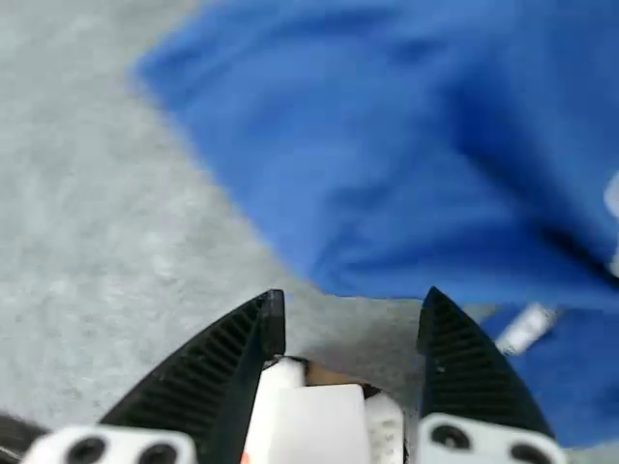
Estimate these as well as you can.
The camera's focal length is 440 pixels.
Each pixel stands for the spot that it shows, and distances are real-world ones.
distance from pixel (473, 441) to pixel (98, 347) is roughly 20.1cm
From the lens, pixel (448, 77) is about 16.3cm away.
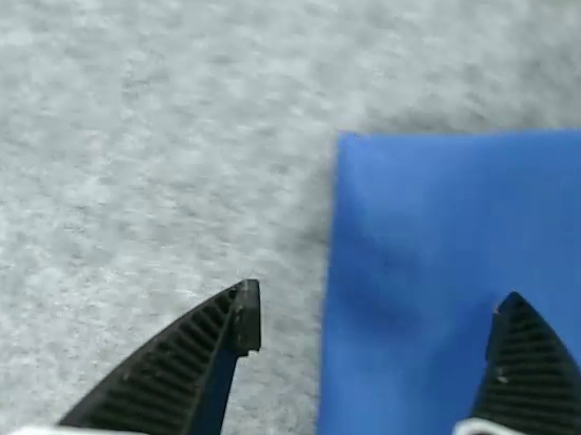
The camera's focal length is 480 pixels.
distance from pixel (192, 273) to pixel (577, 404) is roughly 10.8cm
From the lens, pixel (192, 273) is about 15.5cm away.
